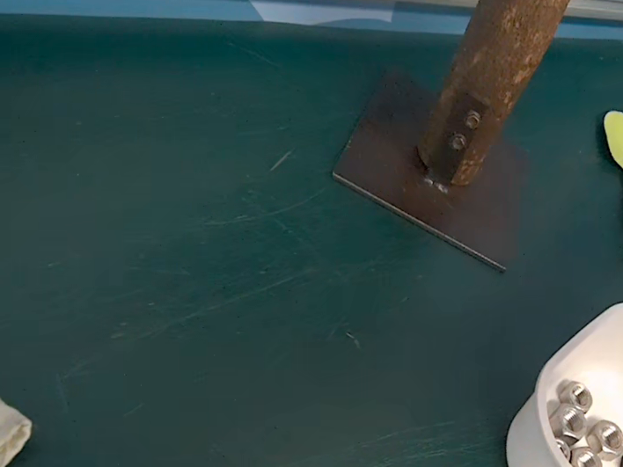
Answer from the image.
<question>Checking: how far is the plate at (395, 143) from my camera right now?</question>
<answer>0.452 m</answer>
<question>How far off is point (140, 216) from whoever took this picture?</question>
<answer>0.372 m</answer>
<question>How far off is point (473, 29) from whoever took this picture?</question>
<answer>0.368 m</answer>
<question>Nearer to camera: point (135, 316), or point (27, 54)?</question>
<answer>Point (135, 316)</answer>
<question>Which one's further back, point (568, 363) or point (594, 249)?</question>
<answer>Point (594, 249)</answer>
